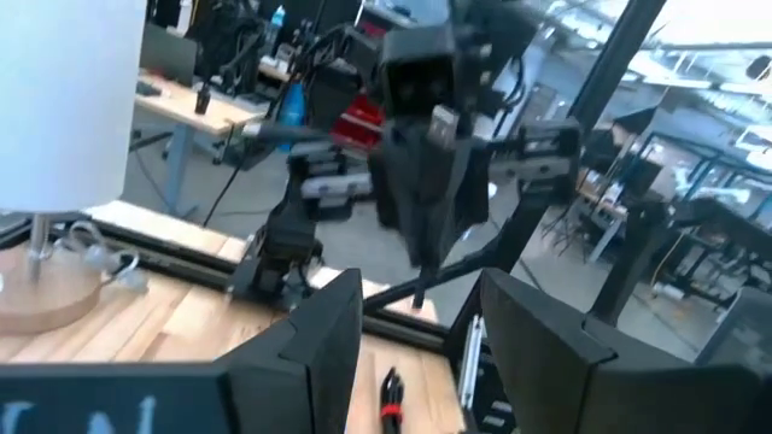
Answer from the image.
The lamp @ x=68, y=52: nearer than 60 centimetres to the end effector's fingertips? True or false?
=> True
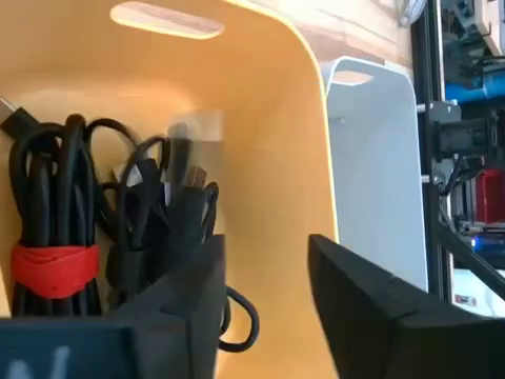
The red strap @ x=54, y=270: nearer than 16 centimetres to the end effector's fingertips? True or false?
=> True
